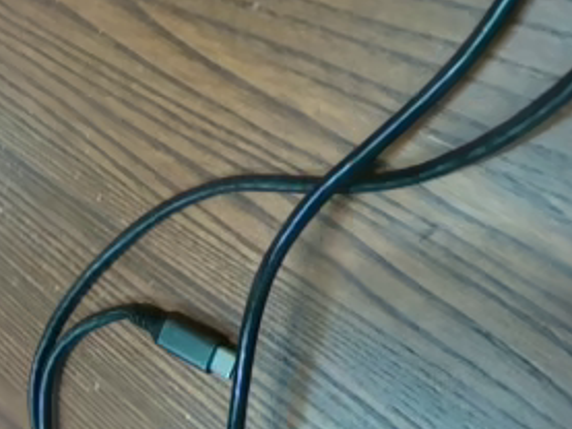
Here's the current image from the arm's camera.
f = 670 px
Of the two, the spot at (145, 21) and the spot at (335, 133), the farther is the spot at (145, 21).
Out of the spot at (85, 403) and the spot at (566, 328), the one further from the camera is the spot at (85, 403).
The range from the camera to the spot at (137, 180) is 8.7 in.
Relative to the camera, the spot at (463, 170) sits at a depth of 6.5 in.
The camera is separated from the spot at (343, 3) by 6.9 in.
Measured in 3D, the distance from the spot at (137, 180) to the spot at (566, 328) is 5.4 in.
